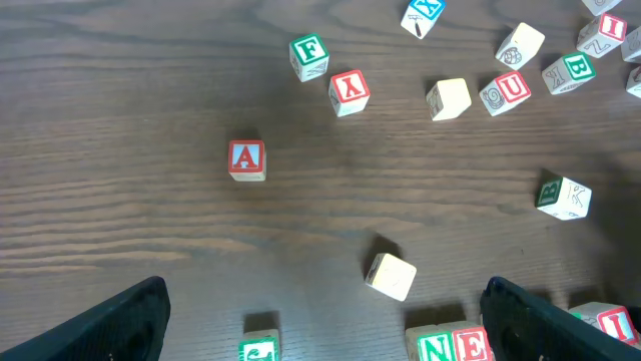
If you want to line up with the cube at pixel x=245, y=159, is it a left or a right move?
Left
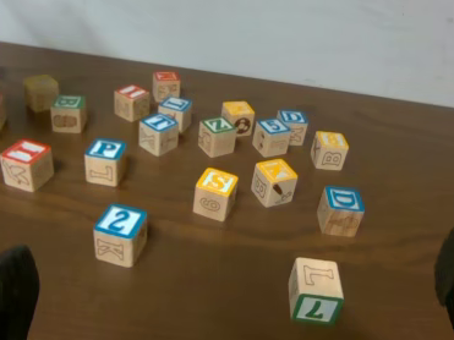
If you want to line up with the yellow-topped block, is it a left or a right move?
Left
